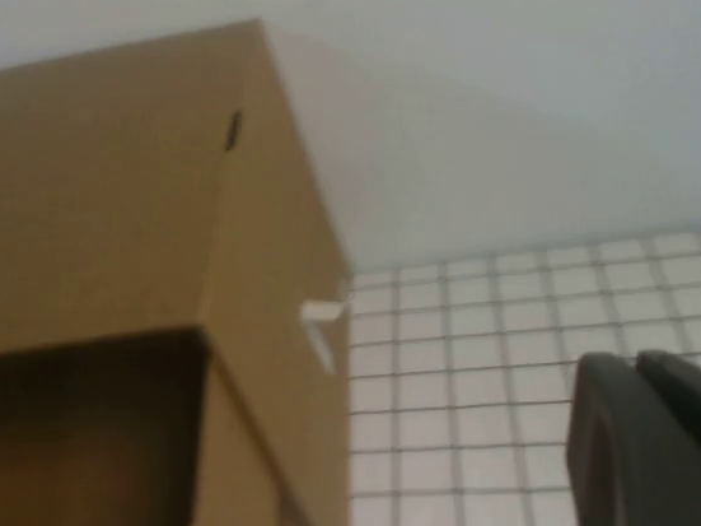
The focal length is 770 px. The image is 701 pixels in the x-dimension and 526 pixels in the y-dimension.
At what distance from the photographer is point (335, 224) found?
77.0 centimetres

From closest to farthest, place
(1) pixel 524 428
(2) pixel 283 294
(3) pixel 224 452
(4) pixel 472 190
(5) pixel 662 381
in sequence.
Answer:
(5) pixel 662 381
(3) pixel 224 452
(2) pixel 283 294
(1) pixel 524 428
(4) pixel 472 190

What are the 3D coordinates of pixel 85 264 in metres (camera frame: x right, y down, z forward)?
(-0.145, 0.001, 0.419)

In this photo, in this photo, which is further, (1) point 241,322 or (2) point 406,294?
(2) point 406,294

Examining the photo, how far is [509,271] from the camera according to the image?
0.758 meters

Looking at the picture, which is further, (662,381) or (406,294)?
(406,294)

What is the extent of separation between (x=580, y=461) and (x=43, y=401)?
0.442m

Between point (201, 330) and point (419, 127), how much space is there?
1.274ft

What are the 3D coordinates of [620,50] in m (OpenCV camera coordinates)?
(0.220, -0.174, 0.639)

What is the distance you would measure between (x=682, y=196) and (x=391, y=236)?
0.273m

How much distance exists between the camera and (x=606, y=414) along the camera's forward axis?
0.325ft

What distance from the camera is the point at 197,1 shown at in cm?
63.3

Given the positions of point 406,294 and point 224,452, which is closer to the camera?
point 224,452

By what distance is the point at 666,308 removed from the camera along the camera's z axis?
0.679 meters

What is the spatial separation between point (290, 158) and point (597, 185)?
294 millimetres

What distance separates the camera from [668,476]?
80 mm

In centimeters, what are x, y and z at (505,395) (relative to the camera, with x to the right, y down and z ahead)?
(12.9, 11.1, 64.6)

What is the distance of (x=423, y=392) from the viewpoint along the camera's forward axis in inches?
26.31

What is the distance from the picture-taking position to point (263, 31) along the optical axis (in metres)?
0.640

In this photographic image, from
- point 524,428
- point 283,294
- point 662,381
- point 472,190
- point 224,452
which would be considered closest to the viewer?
point 662,381

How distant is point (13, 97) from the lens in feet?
2.063

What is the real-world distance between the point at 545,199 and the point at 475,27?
18.8 cm

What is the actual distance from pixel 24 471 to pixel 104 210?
0.174 m
